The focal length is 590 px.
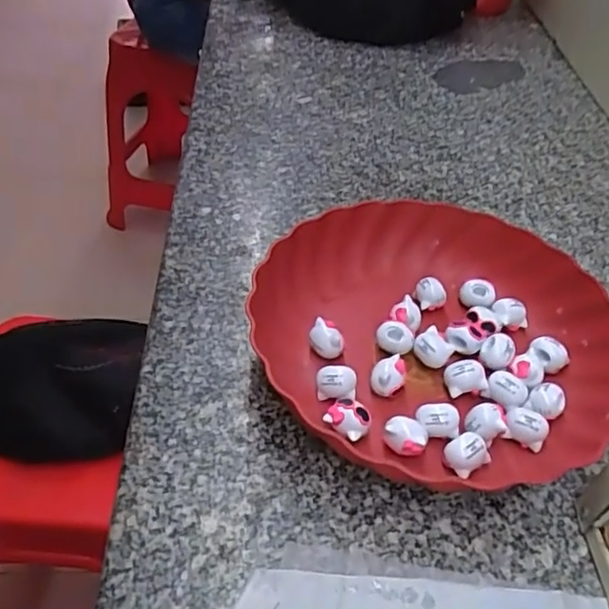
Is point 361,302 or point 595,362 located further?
point 361,302

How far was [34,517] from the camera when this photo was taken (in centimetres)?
57.7

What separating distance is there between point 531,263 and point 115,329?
0.42 meters

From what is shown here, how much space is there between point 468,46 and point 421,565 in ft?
2.63

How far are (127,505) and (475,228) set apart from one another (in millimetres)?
327

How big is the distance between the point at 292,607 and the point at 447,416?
0.468 feet

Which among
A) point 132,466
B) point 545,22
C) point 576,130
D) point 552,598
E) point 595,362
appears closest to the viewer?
point 552,598

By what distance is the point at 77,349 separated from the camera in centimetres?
63.8

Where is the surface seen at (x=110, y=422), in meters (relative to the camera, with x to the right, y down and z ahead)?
(-0.209, 0.127, 0.627)

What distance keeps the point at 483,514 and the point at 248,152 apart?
0.43 metres

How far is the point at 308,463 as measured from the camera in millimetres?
349

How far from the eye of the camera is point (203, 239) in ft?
1.63

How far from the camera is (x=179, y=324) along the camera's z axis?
424mm

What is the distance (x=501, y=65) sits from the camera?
857 millimetres

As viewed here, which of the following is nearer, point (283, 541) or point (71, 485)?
point (283, 541)

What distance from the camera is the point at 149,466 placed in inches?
13.37

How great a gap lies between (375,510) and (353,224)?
0.741ft

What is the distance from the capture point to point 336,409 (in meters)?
0.35

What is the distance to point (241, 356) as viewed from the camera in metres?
0.41

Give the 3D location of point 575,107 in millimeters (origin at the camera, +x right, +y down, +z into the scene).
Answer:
(340, -246, 761)

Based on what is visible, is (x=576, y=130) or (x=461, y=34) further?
(x=461, y=34)

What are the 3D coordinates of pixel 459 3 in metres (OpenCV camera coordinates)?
(0.227, -0.441, 0.898)

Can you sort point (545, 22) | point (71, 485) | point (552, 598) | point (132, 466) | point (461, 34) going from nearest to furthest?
point (552, 598)
point (132, 466)
point (71, 485)
point (461, 34)
point (545, 22)
